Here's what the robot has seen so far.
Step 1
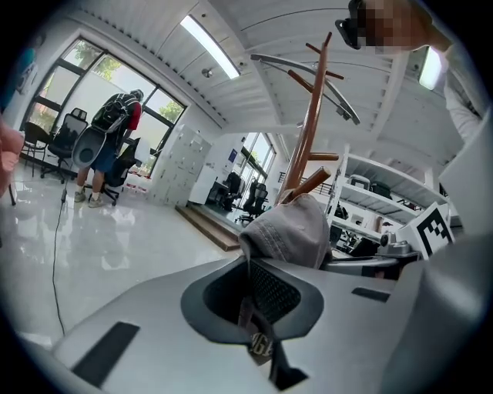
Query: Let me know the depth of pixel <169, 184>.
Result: 7.5 feet
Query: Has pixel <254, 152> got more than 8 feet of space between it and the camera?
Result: yes
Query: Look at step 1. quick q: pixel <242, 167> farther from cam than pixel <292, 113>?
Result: yes
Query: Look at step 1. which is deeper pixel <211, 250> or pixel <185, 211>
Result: pixel <185, 211>
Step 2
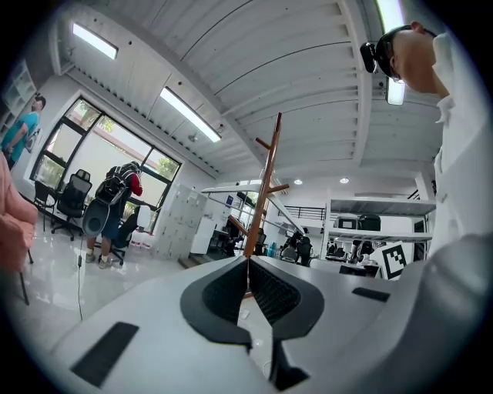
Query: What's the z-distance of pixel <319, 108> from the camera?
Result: 4.0 feet
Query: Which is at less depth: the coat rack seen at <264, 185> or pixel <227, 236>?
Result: the coat rack seen at <264, 185>
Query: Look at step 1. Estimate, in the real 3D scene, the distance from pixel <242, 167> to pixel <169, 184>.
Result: 11.4 feet
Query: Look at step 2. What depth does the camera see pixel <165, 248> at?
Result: 7.3 feet
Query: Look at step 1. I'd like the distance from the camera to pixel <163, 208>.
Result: 7.1 feet
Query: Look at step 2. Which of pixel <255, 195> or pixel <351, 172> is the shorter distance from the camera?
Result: pixel <351, 172>
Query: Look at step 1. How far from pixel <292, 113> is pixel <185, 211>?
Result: 10.3 feet
